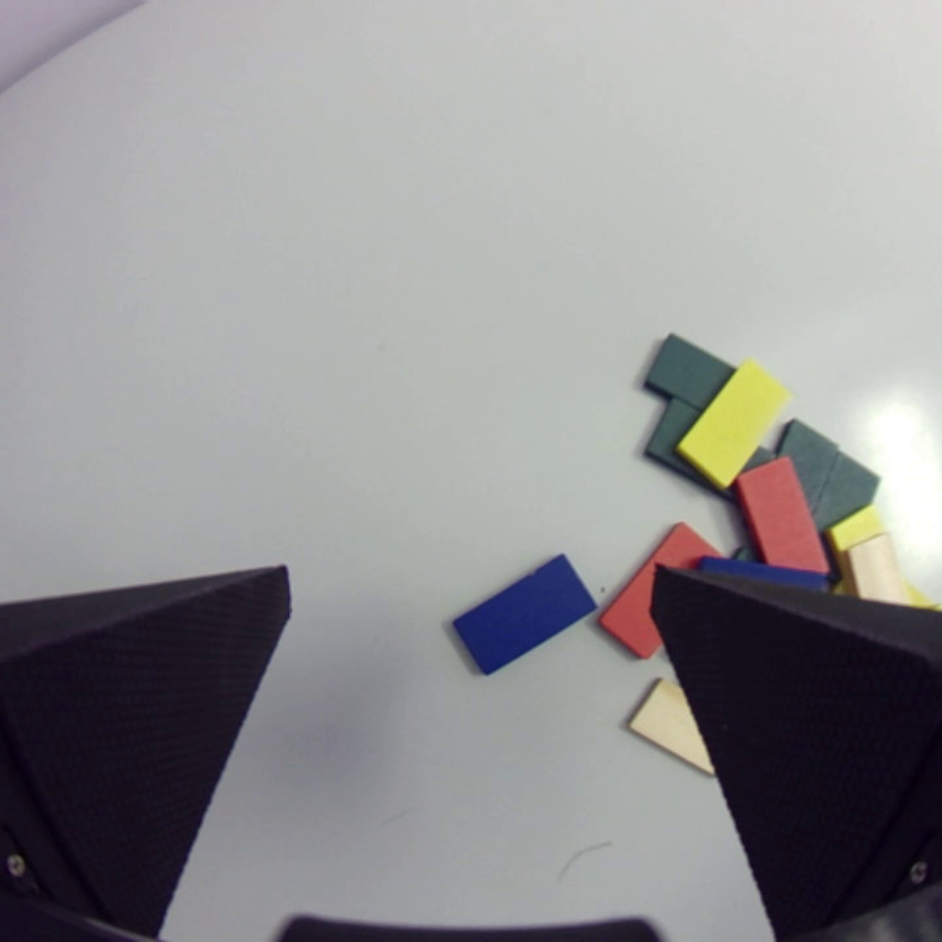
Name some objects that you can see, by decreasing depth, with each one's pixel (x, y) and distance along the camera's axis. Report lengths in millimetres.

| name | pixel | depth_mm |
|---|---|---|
| dark green block | [680, 370] | 193 |
| dark green block | [678, 416] | 190 |
| blue block | [534, 609] | 181 |
| yellow block | [730, 428] | 180 |
| dark green block | [813, 455] | 179 |
| red block | [628, 618] | 176 |
| dark green block | [851, 487] | 175 |
| red block | [777, 514] | 171 |
| yellow block | [665, 718] | 166 |
| yellow block | [864, 525] | 165 |
| yellow block | [872, 565] | 158 |

